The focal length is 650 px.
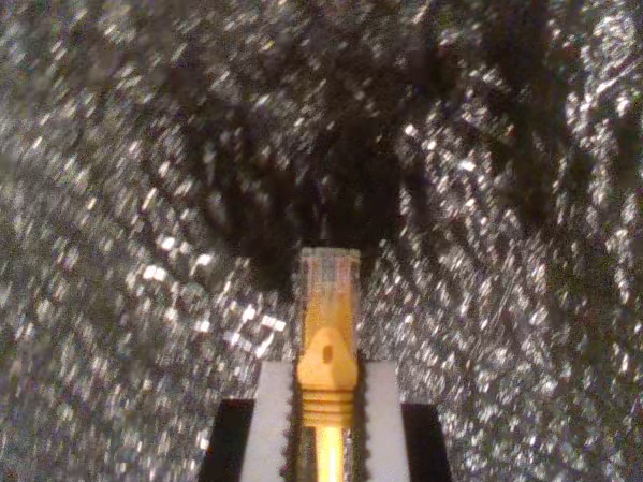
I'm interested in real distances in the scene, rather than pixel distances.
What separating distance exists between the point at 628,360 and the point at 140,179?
0.14m

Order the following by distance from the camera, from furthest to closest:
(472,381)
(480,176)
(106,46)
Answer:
(472,381) → (480,176) → (106,46)

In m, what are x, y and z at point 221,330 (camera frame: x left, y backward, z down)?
(0.026, -0.169, 0.023)

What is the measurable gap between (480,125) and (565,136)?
21mm

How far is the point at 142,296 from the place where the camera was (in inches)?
6.36

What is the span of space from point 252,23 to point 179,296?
0.07m

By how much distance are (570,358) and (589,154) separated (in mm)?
61

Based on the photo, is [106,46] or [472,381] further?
[472,381]

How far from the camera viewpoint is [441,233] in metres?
0.16

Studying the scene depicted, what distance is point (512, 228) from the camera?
160 millimetres

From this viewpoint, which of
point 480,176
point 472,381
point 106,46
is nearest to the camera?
point 106,46

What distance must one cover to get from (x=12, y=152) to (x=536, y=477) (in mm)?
176

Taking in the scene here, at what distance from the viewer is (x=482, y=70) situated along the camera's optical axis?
14.0 centimetres

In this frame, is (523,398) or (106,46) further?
(523,398)

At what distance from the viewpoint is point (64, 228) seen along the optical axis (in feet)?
0.49

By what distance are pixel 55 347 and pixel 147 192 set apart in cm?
5.1

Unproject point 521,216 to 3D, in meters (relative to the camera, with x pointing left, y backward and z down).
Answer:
(-0.049, -0.158, -0.006)

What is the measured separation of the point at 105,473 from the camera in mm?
190

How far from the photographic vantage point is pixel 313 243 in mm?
158

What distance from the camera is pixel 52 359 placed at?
169mm

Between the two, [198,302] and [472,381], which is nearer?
[198,302]

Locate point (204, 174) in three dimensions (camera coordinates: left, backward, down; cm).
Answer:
(2.6, -14.7, -1.5)

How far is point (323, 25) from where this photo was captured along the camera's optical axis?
13.3 cm
